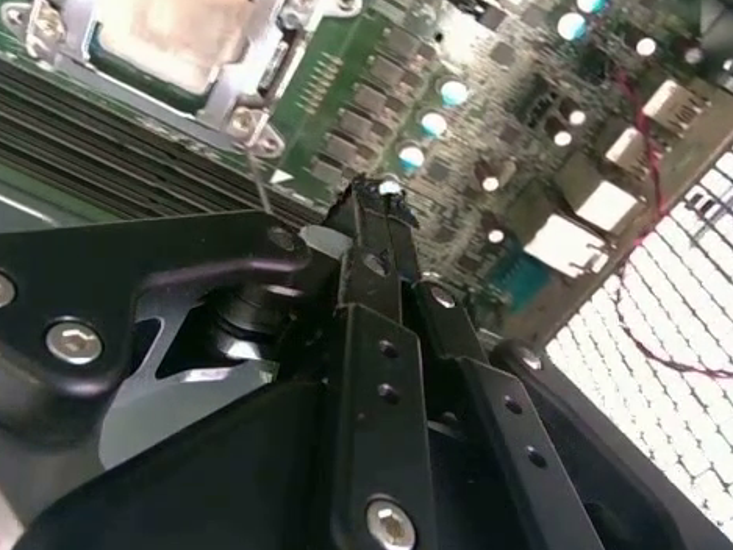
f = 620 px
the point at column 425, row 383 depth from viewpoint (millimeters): 107
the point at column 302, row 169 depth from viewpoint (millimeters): 226
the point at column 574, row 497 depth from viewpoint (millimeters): 81
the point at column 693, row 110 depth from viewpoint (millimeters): 202
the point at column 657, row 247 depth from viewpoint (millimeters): 197
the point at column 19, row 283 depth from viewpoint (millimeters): 71
